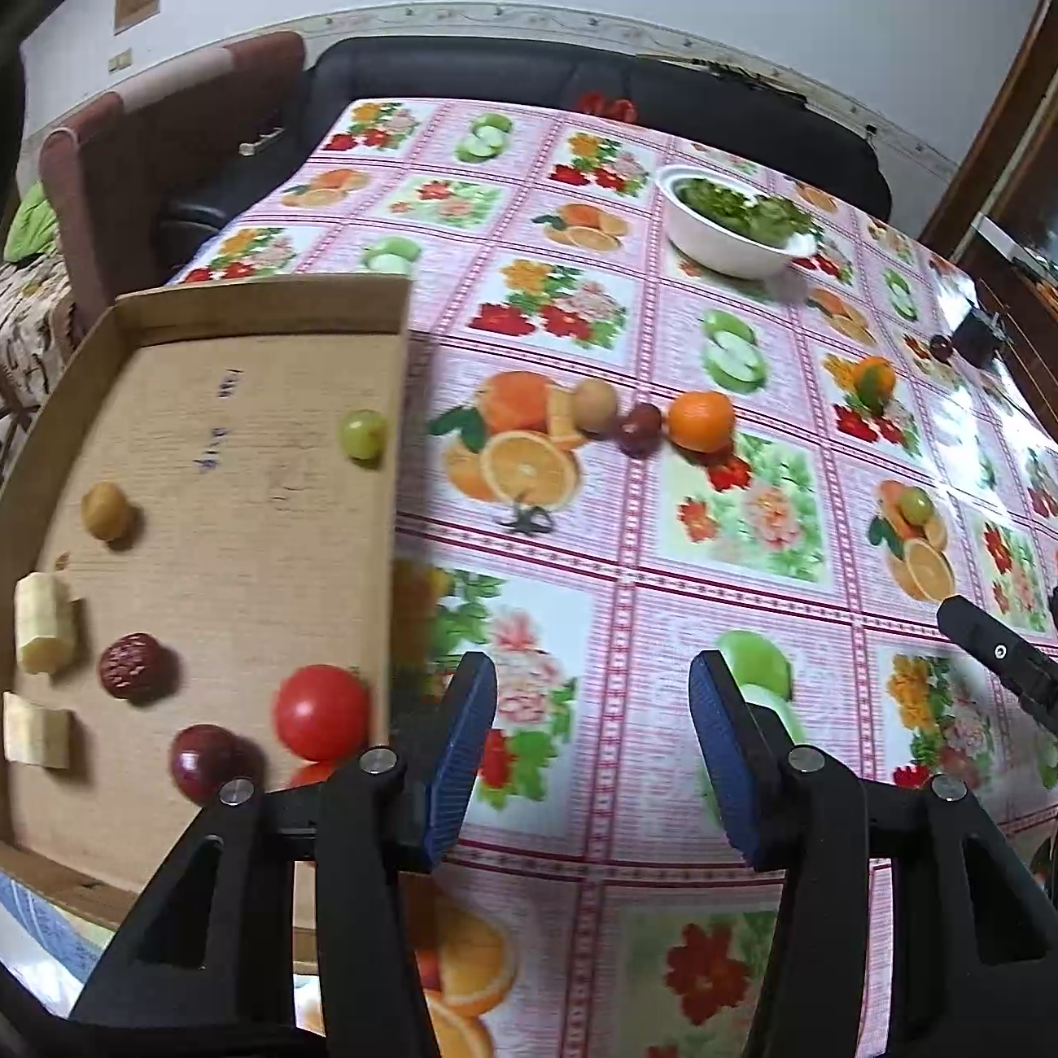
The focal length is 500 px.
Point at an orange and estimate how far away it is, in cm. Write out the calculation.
Pixel: (699, 420)
Edges: (666, 422), (734, 422)
Size in the image = 734 − 666 = 68 px
Physical size ≈ 3.4 cm
Depth = focal length × physical size ÷ size in the image = 500 × 3.4 ÷ 68 = 25.0 cm
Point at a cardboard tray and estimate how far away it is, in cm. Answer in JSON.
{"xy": [207, 398], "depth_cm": 19.8}
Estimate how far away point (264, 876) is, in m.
0.051
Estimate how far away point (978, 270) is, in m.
0.961
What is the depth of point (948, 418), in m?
0.355
